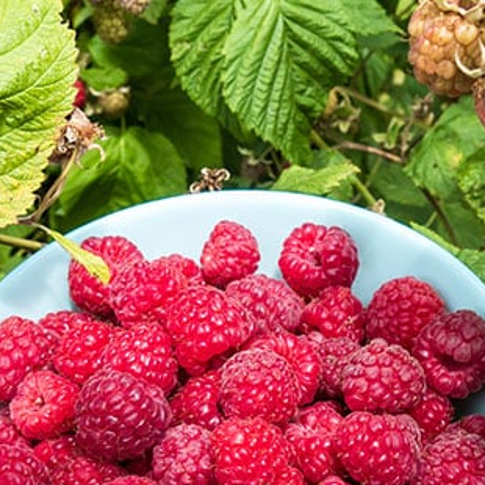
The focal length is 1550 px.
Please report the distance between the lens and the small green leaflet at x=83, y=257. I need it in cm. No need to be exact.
33
